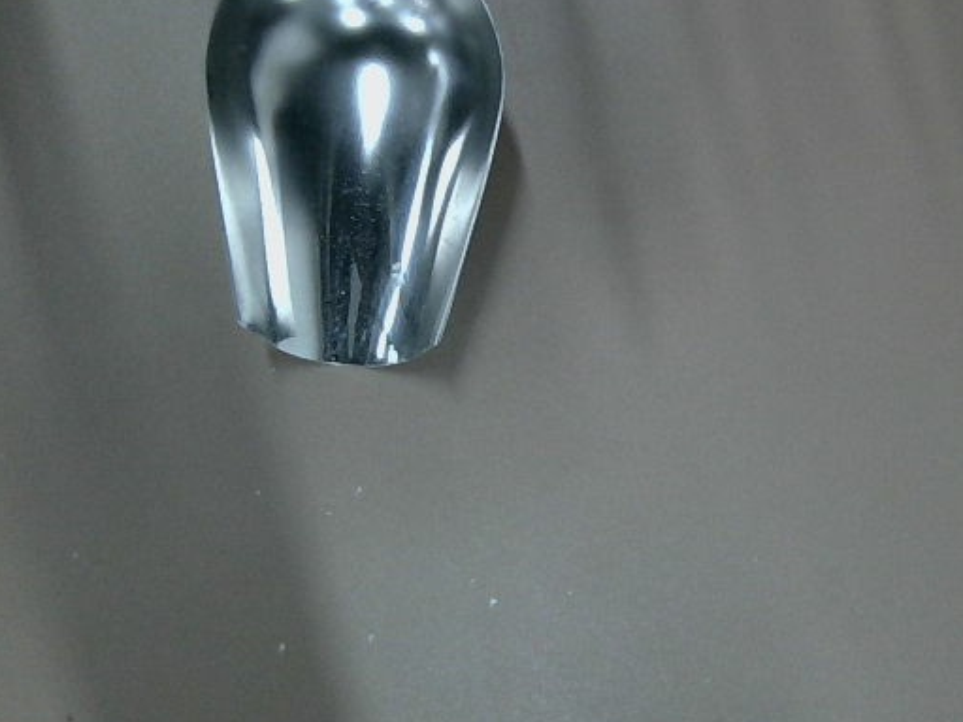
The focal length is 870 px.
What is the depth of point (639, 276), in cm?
33.1
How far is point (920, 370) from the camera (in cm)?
34.2
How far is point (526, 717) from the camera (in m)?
0.326
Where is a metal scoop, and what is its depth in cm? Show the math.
Location: (353, 168)
Edges: (210, 117), (500, 117)
Size in the image = 500 - 210 = 290 px
True size: about 9.3 cm
Distance = focal length * true size / size in the image = 870 * 9.3 / 290 = 27.9 cm
